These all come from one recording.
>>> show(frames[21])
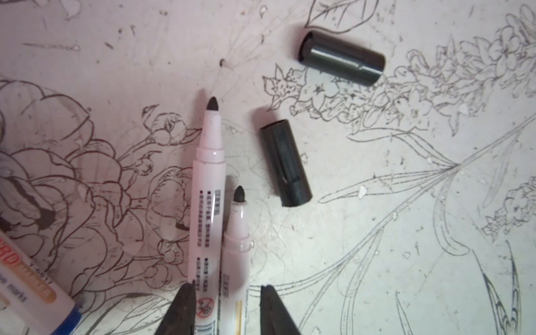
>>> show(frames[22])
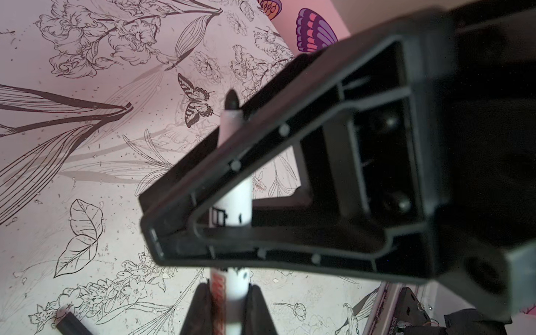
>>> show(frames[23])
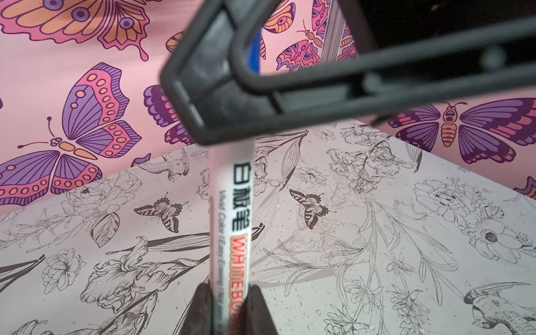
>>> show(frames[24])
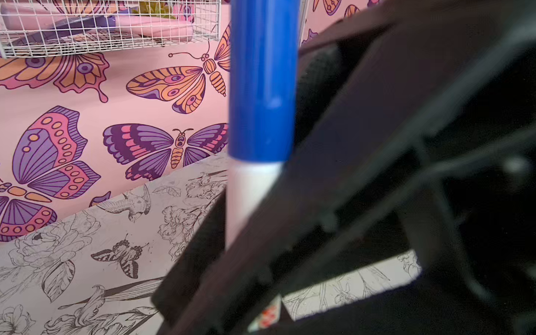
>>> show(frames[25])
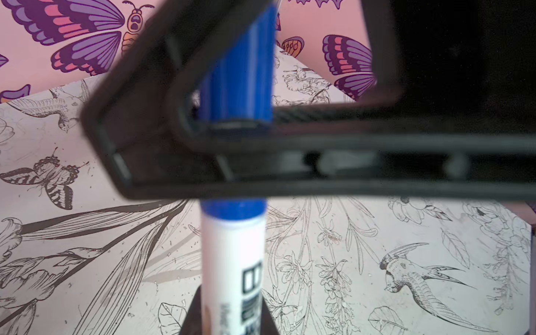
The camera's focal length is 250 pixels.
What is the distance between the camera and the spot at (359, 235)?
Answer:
396mm
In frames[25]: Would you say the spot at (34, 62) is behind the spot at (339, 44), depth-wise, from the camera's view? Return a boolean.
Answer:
false
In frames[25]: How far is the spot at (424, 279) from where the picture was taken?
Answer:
392mm
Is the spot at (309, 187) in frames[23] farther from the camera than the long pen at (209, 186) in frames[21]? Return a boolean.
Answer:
true
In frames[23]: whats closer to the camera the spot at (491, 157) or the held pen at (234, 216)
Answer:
the held pen at (234, 216)
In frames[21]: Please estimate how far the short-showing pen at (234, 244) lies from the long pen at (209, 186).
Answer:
26mm
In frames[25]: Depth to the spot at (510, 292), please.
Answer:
435mm
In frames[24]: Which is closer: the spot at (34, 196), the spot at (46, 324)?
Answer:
the spot at (46, 324)
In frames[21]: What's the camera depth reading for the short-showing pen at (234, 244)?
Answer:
105mm
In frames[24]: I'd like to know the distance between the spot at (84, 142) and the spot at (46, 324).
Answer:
285mm
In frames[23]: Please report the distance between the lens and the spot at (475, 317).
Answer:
368mm
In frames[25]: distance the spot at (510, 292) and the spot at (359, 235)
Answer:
231mm
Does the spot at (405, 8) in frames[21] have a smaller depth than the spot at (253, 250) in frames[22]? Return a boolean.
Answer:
false
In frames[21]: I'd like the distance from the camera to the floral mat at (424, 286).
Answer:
163mm
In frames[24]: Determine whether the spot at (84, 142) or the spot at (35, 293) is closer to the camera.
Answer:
the spot at (35, 293)
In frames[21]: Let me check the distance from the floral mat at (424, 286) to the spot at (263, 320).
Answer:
118mm
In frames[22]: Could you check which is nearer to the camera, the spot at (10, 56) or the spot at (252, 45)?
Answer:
the spot at (10, 56)
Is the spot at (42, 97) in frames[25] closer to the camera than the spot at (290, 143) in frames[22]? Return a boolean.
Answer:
false
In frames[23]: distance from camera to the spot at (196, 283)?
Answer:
338mm
